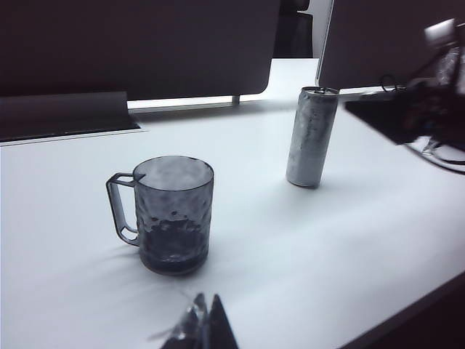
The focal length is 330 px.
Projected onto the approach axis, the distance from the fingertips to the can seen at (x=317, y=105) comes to 38.3 centimeters.
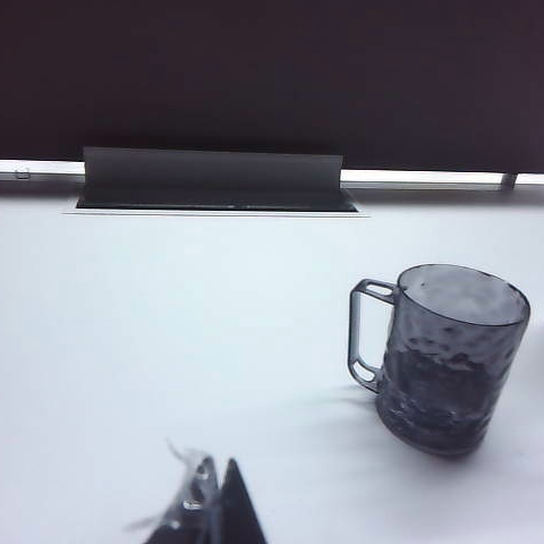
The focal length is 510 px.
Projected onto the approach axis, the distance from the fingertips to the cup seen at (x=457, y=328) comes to 16.9 centimeters.
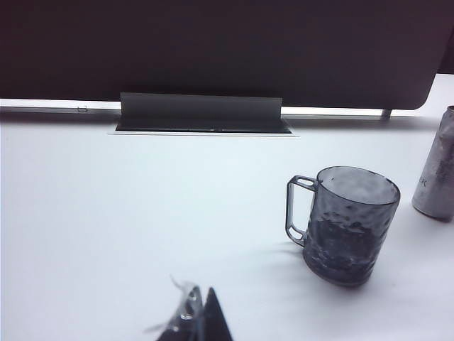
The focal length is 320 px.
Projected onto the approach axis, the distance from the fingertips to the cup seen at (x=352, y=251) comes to 16.6 centimeters.
